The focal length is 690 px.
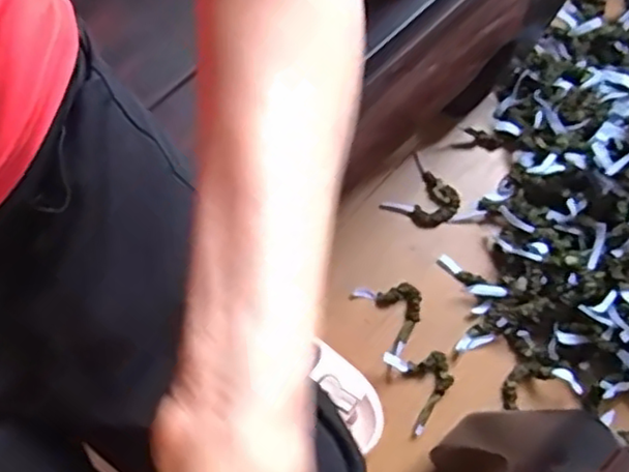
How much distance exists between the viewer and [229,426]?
0.24m

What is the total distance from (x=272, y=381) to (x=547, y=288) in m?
0.73

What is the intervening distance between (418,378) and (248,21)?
0.70 meters

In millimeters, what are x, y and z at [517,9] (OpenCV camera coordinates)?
(215, -240, 743)

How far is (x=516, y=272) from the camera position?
93.5cm

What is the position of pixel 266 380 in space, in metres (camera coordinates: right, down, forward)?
(-0.017, 0.050, 0.239)

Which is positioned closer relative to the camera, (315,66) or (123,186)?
(315,66)

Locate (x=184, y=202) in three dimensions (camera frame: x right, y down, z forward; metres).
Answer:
(-0.084, -0.022, 0.442)

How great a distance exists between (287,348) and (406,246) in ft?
2.36

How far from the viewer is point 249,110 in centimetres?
27.1

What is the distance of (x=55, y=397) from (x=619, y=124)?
0.77m

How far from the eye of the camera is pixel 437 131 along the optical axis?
3.082 ft

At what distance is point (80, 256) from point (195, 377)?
0.606 ft

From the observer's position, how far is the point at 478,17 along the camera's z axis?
728 mm

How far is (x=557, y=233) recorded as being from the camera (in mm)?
939

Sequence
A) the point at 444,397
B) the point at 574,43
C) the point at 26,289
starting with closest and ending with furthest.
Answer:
the point at 26,289, the point at 444,397, the point at 574,43

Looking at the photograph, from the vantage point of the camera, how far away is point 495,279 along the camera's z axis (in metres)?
0.94

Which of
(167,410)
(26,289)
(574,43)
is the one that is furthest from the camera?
(574,43)

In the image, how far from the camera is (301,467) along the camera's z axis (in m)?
0.24

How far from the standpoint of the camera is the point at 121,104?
17.12 inches

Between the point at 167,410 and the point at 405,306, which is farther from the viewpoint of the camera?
the point at 405,306

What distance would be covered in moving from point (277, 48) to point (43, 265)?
21.3 centimetres
